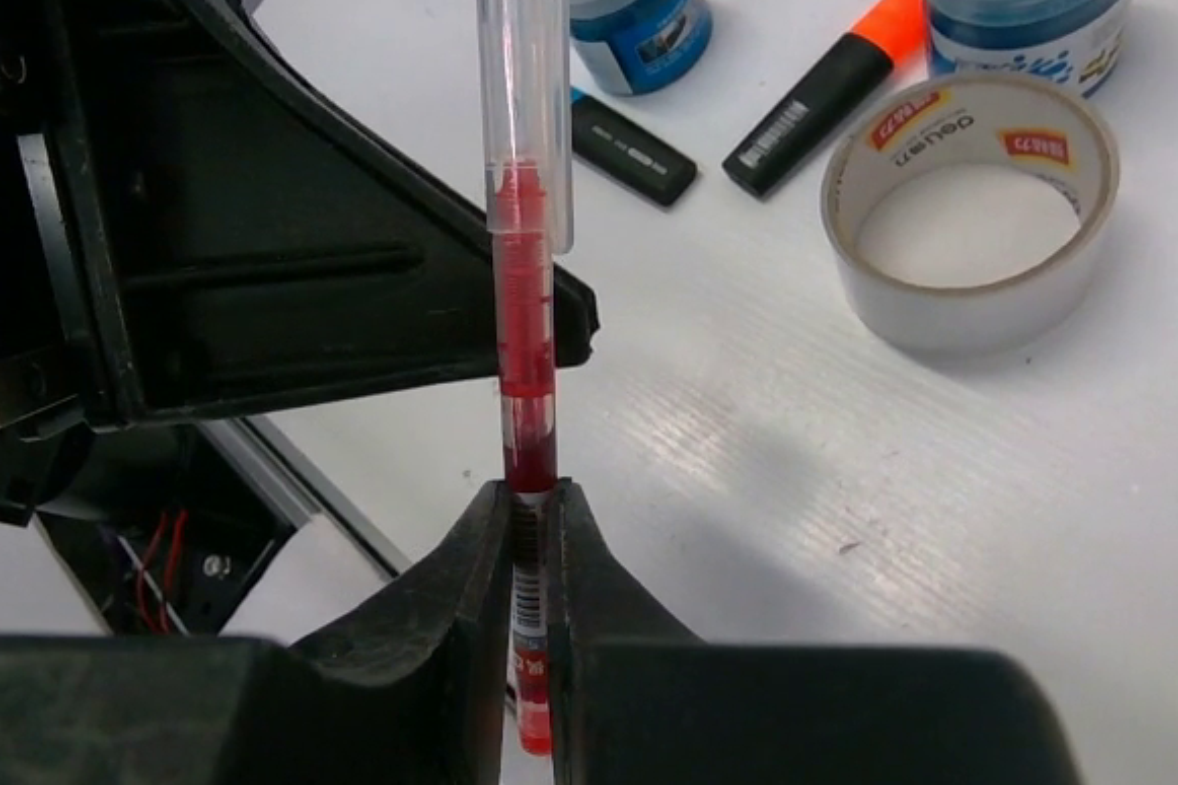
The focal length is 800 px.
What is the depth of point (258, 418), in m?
0.42
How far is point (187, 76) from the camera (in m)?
0.12
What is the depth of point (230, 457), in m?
0.41
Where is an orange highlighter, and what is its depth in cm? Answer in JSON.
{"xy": [891, 33], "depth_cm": 31.5}
